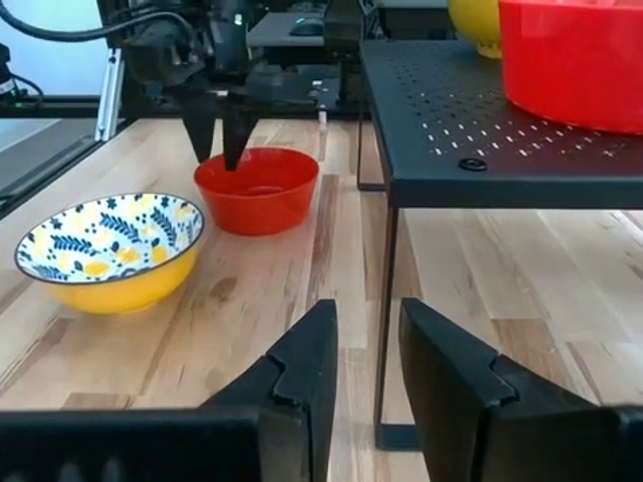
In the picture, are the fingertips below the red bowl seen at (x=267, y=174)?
yes

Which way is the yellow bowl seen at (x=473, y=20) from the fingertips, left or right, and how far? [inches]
right 3.9 inches

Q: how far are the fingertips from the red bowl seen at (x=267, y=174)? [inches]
14.8 inches

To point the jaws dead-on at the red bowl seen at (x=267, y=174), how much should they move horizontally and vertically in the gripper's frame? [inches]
left 3.0 inches; down 1.5 inches

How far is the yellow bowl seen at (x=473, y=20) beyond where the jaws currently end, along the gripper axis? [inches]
10.7 inches

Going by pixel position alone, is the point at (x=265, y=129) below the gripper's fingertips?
no

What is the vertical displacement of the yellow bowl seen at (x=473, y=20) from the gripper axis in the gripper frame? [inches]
up 3.9 inches

